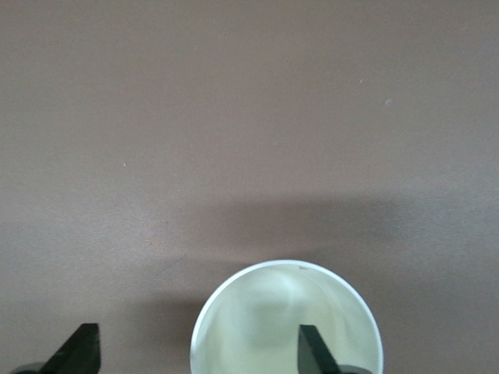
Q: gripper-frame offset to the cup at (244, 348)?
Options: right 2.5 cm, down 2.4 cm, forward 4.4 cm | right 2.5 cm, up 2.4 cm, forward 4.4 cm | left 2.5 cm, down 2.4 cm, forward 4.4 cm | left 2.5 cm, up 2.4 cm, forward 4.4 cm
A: right 2.5 cm, down 2.4 cm, forward 4.4 cm
